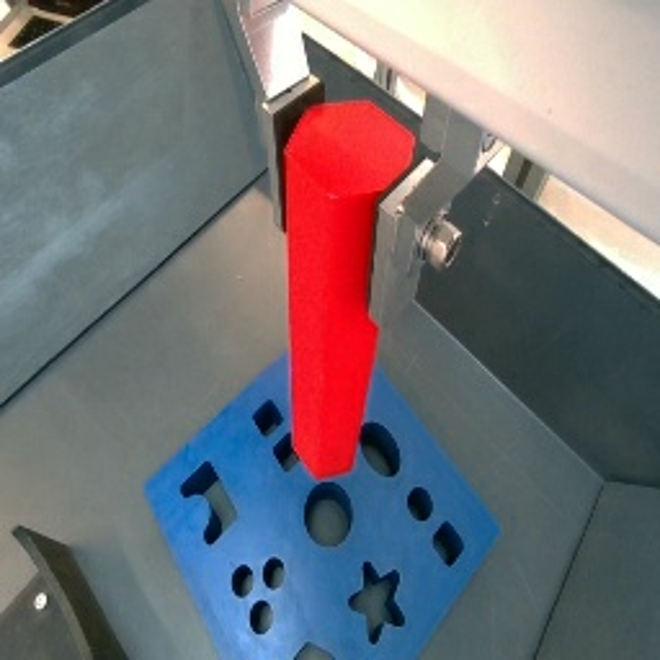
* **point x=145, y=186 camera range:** 50 cm
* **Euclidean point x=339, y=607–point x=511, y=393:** 27 cm
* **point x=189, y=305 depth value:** 50 cm
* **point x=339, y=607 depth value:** 33 cm
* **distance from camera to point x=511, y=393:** 46 cm
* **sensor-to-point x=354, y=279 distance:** 13 cm
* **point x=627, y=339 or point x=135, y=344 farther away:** Point x=135, y=344
